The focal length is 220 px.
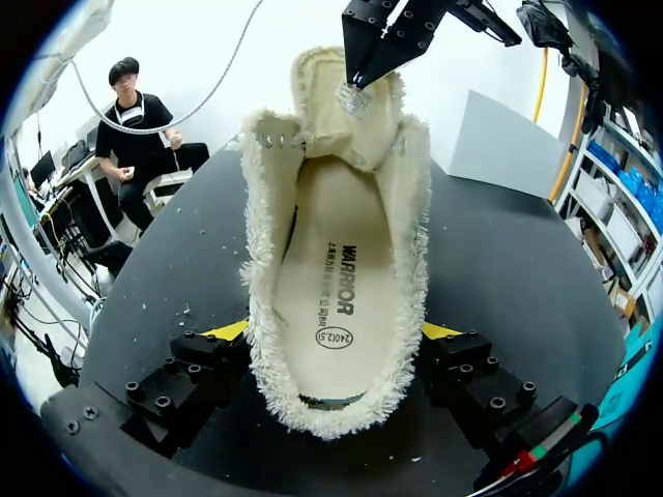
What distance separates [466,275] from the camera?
153 mm

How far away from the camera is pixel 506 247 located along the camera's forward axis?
7.09 inches

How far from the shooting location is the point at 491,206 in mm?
238

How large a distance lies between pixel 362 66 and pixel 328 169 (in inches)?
2.95

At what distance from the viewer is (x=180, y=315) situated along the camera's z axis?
11.6 cm

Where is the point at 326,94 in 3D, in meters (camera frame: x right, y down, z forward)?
(-0.004, -0.098, 0.117)

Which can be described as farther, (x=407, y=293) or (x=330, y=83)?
(x=330, y=83)

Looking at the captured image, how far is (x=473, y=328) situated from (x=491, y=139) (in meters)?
0.290

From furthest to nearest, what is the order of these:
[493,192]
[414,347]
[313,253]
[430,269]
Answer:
1. [493,192]
2. [430,269]
3. [313,253]
4. [414,347]

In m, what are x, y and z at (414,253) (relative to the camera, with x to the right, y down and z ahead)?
(0.033, 0.003, 0.085)

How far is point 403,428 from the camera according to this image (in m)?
0.079

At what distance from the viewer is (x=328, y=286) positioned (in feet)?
0.360

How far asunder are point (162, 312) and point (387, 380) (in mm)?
149

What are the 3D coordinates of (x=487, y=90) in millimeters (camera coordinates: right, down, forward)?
(223, -225, 194)

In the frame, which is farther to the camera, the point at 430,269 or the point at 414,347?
the point at 430,269

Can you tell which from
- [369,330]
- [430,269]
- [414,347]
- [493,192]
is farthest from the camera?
[493,192]

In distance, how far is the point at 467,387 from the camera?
49mm

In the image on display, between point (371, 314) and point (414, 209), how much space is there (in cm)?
5.3

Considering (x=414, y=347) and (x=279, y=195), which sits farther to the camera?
(x=279, y=195)

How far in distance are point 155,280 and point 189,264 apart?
1.36 inches

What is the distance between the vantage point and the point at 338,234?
0.126 m

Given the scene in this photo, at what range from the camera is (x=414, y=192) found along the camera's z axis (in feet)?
0.277

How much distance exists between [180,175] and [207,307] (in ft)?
6.530
